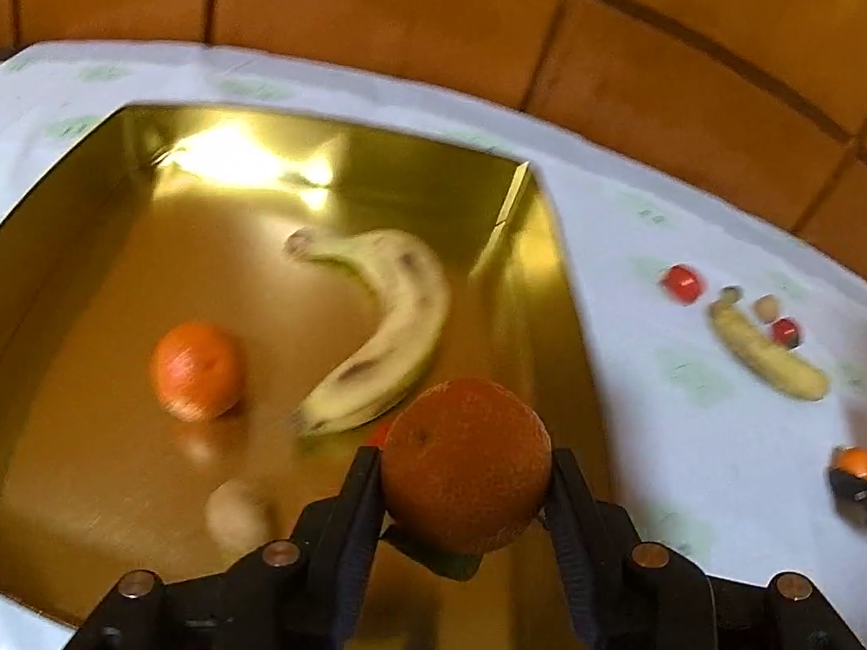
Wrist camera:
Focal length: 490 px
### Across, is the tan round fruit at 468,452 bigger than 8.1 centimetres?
No

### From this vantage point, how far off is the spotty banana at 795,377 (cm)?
30.6 centimetres

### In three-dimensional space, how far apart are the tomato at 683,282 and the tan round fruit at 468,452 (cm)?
29.7 centimetres

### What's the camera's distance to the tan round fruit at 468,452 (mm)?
104 millimetres

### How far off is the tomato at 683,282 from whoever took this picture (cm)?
34.3 centimetres

